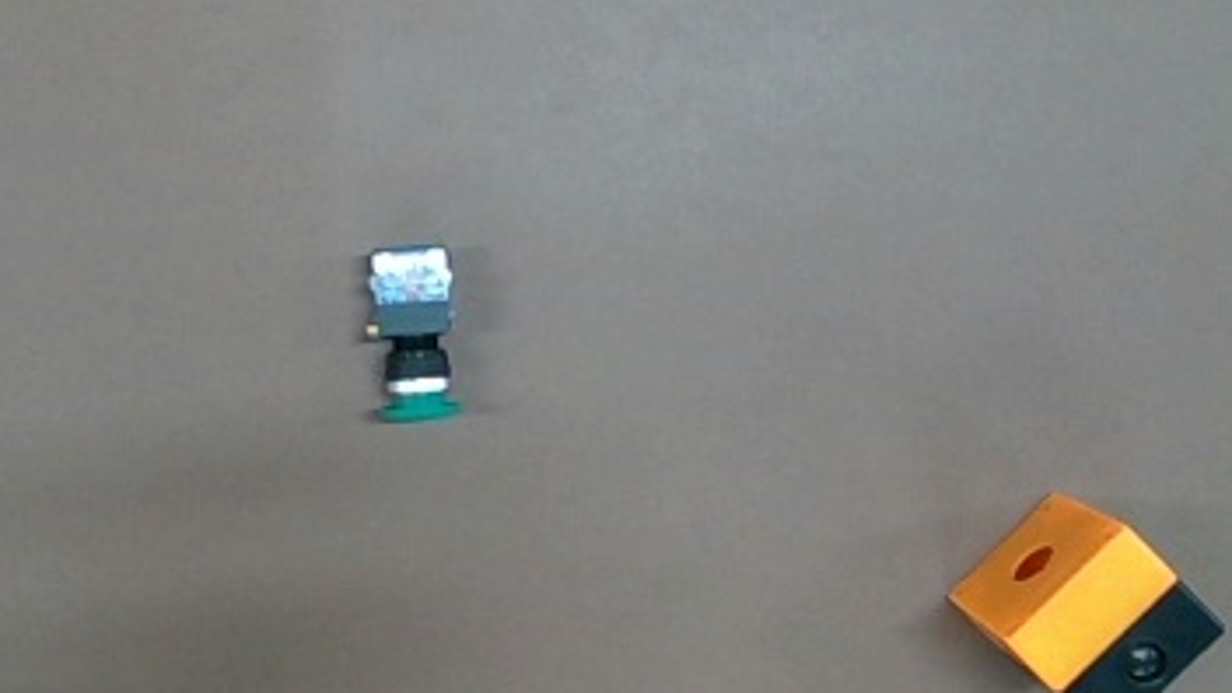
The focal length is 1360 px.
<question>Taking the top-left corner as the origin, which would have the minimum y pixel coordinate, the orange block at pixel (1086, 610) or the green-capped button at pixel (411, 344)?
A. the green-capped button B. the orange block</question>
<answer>A. the green-capped button</answer>
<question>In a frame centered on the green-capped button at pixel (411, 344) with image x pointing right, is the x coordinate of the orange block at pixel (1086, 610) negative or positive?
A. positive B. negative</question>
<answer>A. positive</answer>
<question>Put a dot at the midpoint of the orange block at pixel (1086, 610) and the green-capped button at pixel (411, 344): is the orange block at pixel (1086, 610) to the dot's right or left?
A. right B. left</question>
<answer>A. right</answer>
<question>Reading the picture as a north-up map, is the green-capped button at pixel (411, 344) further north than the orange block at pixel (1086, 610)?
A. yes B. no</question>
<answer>A. yes</answer>
